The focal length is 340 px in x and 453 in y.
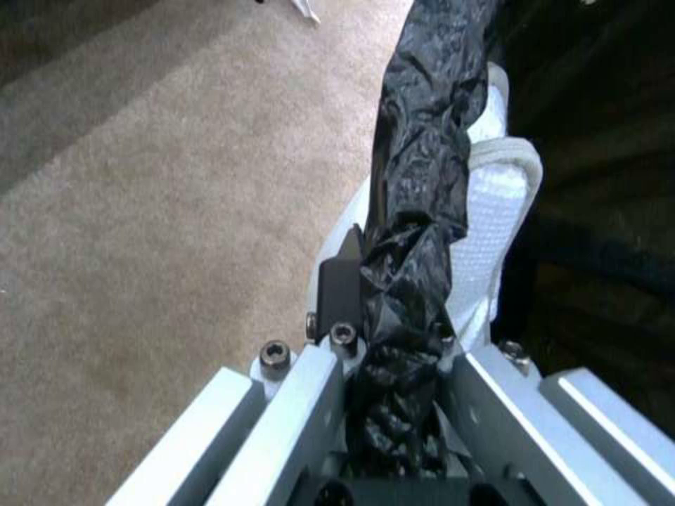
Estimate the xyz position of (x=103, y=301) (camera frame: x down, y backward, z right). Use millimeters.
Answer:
(46, -433, -294)

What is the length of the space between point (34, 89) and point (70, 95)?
45 millimetres

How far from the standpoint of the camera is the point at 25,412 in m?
0.362

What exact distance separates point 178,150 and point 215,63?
0.197m

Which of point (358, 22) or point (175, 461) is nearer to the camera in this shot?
point (175, 461)

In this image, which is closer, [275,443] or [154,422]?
[275,443]

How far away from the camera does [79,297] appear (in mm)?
425

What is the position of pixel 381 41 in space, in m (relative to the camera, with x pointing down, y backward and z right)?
(-0.441, -0.948, 0.128)

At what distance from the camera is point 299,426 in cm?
6.8

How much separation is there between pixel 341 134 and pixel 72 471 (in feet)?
1.938

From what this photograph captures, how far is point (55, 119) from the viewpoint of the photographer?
0.513 m

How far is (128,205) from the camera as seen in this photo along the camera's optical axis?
0.497 metres

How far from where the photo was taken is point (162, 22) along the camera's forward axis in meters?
0.680

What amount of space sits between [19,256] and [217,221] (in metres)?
0.240

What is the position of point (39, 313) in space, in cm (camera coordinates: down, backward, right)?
(5.4, -40.3, -35.1)

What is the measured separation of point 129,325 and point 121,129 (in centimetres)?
25.7

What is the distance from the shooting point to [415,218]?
0.099 meters

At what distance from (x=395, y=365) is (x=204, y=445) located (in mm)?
47

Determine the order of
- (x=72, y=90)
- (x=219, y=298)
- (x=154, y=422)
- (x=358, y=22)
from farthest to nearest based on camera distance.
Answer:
(x=358, y=22), (x=72, y=90), (x=219, y=298), (x=154, y=422)

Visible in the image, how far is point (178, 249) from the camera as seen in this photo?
19.51 inches

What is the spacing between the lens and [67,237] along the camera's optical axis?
17.68 inches

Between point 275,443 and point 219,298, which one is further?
point 219,298

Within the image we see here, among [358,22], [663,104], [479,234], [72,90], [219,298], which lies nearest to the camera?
[479,234]
